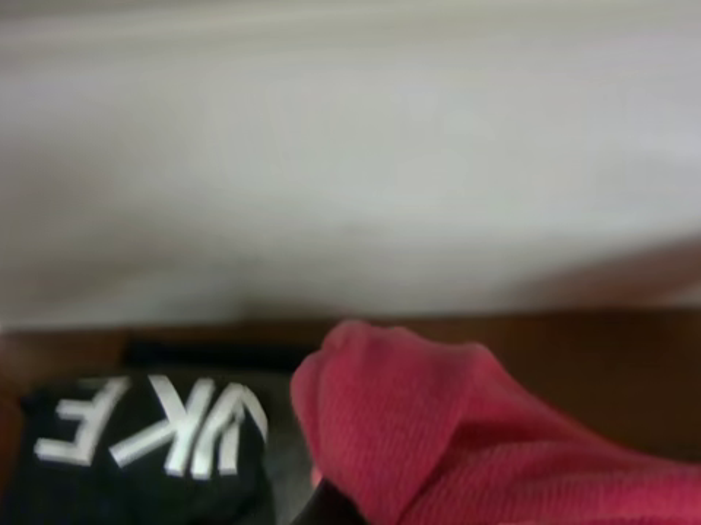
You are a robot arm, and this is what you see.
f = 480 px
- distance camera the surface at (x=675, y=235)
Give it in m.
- Roughly 0.421 metres.
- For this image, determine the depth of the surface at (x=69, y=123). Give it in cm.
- The surface at (x=69, y=123) sits about 36.1 centimetres away.
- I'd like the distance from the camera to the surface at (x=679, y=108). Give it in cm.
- I'd estimate 30.6 centimetres.
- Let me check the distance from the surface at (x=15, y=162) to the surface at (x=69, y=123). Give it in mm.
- approx 75 millimetres
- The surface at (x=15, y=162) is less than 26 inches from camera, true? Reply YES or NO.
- YES
